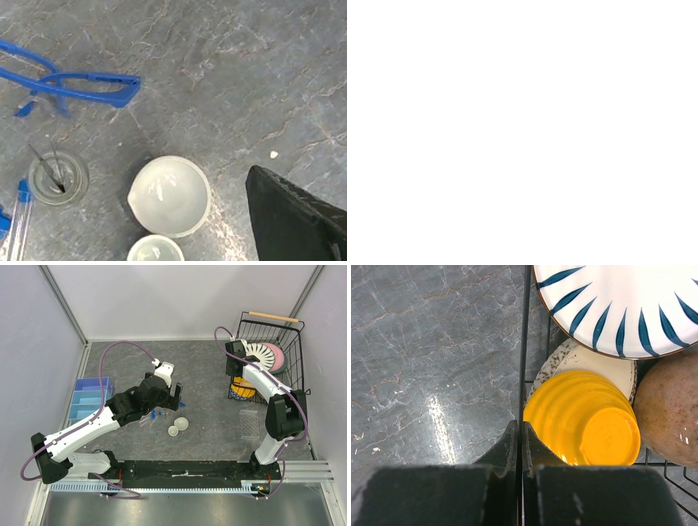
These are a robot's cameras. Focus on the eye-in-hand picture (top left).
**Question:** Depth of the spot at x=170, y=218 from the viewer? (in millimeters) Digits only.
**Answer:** 365

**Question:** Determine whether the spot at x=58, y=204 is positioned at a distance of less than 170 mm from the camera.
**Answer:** no

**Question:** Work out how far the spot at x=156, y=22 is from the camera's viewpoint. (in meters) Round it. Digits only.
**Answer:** 0.40

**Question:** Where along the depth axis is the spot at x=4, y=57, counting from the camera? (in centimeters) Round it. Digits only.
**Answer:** 37

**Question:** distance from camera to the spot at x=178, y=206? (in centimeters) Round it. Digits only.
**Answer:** 37

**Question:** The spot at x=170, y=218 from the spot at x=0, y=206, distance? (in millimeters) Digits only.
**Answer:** 141

